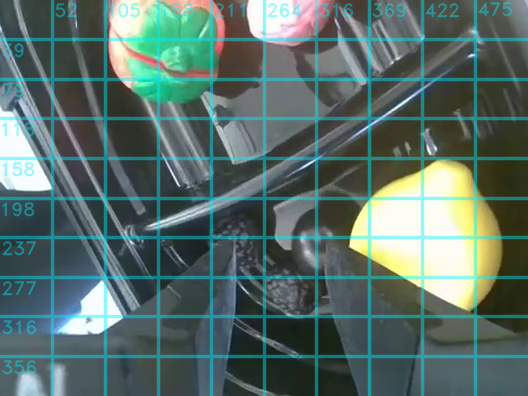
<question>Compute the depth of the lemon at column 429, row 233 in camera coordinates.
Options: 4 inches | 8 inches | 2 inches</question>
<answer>4 inches</answer>
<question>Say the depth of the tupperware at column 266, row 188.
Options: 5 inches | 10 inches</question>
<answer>5 inches</answer>
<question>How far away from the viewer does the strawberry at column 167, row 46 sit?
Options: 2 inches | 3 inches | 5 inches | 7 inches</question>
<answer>5 inches</answer>
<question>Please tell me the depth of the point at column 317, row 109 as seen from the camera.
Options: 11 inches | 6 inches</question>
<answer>6 inches</answer>
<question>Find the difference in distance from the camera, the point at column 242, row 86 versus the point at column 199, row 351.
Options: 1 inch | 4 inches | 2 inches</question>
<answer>4 inches</answer>
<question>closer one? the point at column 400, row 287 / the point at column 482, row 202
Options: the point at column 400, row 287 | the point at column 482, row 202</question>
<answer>the point at column 400, row 287</answer>
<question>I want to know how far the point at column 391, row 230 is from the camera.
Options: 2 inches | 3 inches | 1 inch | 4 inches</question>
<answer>4 inches</answer>
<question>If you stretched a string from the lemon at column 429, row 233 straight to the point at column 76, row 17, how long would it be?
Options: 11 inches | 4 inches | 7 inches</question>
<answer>7 inches</answer>
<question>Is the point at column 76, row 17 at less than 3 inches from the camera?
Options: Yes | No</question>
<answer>No</answer>
